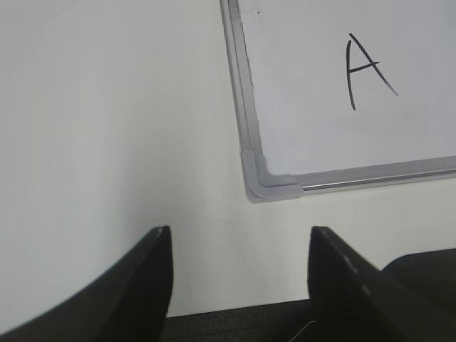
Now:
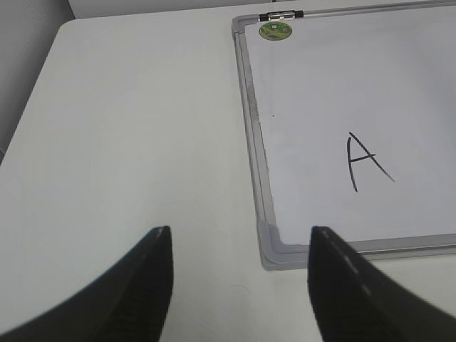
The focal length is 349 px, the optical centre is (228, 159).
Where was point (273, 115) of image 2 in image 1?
[258, 11]
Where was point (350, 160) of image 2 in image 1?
[349, 70]
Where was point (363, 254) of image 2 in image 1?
[357, 183]
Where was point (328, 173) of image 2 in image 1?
[323, 88]
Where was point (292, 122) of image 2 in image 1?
[281, 21]
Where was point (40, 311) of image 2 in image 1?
[6, 258]
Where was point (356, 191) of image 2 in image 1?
[354, 109]
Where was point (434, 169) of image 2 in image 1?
[444, 80]
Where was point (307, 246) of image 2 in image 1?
[297, 176]
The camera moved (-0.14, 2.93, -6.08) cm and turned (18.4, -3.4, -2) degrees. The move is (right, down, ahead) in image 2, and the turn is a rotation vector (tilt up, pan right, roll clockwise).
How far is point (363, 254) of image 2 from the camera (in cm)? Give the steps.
Same point in image 1: (357, 183)
Lens distortion: small
Without the rotation = (357, 183) rotated by (-18.4, 3.4, 2) degrees = (390, 310)
Disparity in y = 310 - 254 = 56 px
Pixels from centre = 310 - 159 = 151 px
Depth = (focal length * move down - pixels from centre * move ahead) / disparity = (349 * 2.93 - 151 * (-6.08)) / 56 = (1022.57 - (-918.08)) / 56 = 1940.65 / 56 = 34.7 cm
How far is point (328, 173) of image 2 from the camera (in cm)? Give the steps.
Same point in image 1: (323, 88)
Lens distortion: small
Without the rotation = (323, 88) rotated by (-18.4, 3.4, 2) degrees = (345, 205)
Disparity in y = 205 - 173 = 32 px
Pixels from centre = 205 - 159 = 46 px
Depth = (focal length * move down - pixels from centre * move ahead) / disparity = (349 * 2.93 - 46 * (-6.08)) / 32 = (1022.57 - (-279.68)) / 32 = 1302.25 / 32 = 40.7 cm
